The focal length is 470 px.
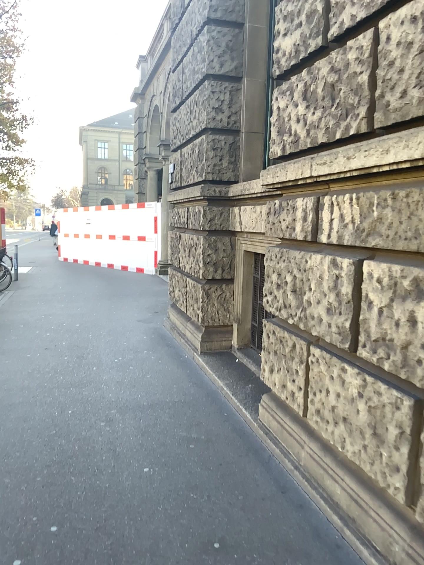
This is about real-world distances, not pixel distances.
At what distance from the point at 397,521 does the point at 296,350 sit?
3.46ft

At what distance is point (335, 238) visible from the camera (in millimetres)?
2373

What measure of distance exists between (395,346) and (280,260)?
1150mm

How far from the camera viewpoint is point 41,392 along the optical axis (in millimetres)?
4016

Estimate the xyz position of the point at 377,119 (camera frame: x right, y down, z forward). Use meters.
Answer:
(0.71, -0.67, 1.98)

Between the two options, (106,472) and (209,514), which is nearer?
(209,514)

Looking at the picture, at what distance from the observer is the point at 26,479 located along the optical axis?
2707mm

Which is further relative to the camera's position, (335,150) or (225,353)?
(225,353)

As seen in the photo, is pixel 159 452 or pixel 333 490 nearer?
pixel 333 490

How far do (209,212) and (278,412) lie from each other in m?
2.47

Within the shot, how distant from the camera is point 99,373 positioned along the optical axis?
448 cm

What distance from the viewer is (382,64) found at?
1.95m

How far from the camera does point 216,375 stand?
4379 millimetres

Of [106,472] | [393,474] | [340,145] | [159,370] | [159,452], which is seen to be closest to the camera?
[393,474]

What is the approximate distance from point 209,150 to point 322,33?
245 centimetres

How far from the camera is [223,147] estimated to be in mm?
4738

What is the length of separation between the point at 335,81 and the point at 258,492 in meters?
2.19

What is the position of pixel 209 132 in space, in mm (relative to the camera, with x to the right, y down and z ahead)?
(-14, -1480, 4809)

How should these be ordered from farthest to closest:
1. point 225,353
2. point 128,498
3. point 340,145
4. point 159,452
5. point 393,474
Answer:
point 225,353, point 159,452, point 128,498, point 340,145, point 393,474

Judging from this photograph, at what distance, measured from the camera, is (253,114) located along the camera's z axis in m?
4.75

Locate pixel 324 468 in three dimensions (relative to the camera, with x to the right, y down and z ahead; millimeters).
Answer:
(599, 1011, 2467)

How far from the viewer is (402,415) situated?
6.11 feet

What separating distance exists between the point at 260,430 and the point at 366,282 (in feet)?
5.33
